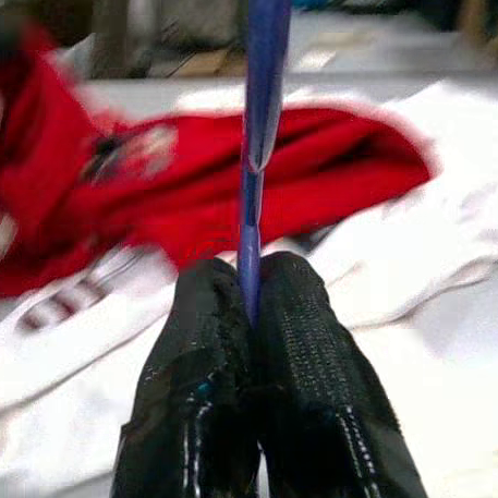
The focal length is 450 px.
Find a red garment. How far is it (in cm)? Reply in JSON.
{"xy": [340, 162], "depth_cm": 32.9}
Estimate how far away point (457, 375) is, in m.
0.222
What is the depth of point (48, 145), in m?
0.276
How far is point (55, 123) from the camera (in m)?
0.281
